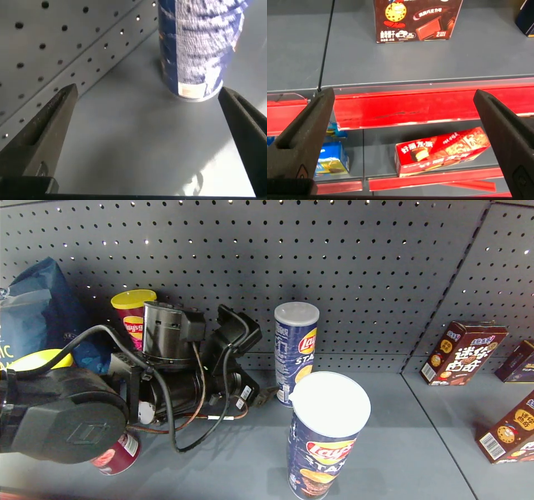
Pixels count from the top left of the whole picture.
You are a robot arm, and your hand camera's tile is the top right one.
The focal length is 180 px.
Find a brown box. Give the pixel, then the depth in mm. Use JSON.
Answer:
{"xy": [418, 20], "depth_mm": 194}

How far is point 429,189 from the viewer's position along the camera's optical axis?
21.13 inches

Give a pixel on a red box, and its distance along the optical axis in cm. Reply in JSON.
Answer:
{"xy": [443, 150], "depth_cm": 45.4}

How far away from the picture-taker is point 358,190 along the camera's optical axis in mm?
491

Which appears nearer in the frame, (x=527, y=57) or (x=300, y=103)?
(x=300, y=103)

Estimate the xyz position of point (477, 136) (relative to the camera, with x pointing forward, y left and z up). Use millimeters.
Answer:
(476, -199, -94)

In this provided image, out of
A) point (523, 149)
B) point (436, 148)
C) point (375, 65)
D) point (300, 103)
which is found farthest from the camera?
point (436, 148)

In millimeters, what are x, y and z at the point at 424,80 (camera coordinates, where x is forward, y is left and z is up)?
(184, -24, 19)

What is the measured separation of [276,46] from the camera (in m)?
0.20

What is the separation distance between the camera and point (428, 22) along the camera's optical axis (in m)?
0.20

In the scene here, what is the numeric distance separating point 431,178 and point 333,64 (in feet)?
1.47

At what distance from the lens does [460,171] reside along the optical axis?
53.0cm

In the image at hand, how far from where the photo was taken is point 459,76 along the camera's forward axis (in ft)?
0.62

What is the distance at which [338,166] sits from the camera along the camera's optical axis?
1.467ft

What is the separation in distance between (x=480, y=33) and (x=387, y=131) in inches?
16.36

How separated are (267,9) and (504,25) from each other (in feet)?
1.05

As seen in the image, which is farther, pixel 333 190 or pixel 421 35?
pixel 333 190

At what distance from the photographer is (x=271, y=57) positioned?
192mm

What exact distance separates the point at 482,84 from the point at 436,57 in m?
0.06
